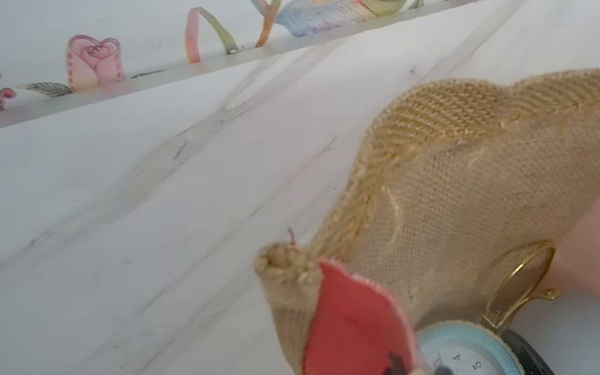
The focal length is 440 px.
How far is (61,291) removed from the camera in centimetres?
37.1

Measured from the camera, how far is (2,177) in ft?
1.40

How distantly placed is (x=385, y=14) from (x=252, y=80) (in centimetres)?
19.1

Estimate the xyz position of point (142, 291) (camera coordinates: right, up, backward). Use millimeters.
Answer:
(-104, -67, -363)

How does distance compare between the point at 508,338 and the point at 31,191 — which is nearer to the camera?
the point at 508,338

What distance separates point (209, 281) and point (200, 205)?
63 mm

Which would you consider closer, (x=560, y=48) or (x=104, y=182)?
(x=104, y=182)

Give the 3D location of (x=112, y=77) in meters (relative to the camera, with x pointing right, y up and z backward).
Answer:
(-0.174, 0.104, -0.490)

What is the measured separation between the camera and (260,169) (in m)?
0.41

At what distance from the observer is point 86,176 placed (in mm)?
416

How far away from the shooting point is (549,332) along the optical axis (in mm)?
199

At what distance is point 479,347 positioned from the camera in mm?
218

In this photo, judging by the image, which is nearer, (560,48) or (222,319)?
(222,319)

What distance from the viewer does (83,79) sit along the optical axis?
484 millimetres

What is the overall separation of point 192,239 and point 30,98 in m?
0.23

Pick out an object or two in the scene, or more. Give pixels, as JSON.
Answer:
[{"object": "bag", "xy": [478, 171]}]

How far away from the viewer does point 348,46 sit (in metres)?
0.47

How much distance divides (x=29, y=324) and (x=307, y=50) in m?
0.31
